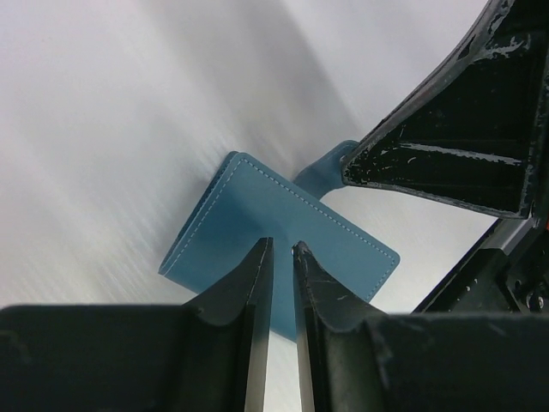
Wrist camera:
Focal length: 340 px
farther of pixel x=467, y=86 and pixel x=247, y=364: pixel x=467, y=86
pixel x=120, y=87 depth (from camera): 6.8 inches
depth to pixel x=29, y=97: 6.2 inches
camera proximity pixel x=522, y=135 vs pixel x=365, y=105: pixel x=522, y=135
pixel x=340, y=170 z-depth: 7.0 inches
